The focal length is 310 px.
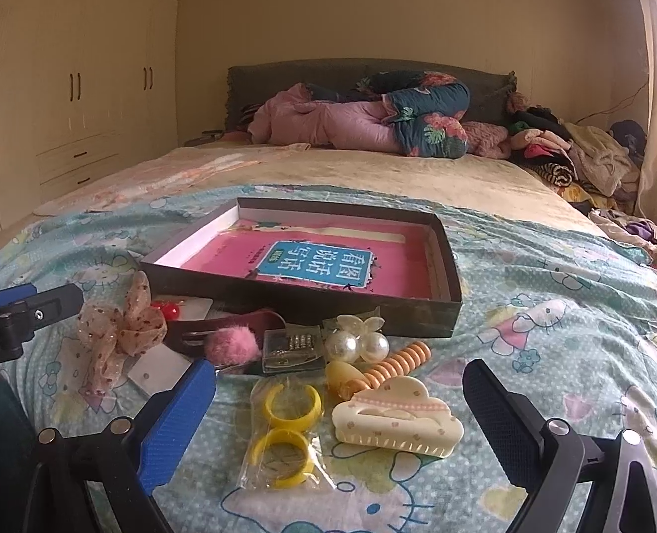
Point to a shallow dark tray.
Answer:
[312,306]

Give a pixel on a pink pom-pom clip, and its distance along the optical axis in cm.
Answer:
(233, 346), 19.2 cm

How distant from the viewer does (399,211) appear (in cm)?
41.5

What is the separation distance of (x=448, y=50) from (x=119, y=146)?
268.0 centimetres

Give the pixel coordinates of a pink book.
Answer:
[322, 259]

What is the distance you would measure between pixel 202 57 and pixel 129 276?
285.1 cm

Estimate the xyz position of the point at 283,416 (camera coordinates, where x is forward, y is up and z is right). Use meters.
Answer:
(0.168, -0.091, -0.028)

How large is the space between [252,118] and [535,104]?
2008 millimetres

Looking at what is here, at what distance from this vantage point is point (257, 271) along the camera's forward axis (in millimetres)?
325

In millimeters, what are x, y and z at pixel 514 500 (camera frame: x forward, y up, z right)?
(109, -133, 105)

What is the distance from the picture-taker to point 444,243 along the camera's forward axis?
331mm

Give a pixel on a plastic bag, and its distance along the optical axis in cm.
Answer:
[287,431], 15.5 cm

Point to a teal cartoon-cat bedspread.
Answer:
(566, 309)

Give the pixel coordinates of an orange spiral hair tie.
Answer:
(397, 364)

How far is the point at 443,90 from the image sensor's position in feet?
3.99

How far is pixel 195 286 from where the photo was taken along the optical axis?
0.841 feet

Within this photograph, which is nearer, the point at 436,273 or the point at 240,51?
the point at 436,273

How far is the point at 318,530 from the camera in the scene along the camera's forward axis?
112 millimetres

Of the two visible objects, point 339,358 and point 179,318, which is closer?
point 339,358

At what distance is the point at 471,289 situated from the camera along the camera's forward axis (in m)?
0.29

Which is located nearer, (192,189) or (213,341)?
(213,341)

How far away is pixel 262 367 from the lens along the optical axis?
0.20m

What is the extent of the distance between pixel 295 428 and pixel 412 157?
1.20 m
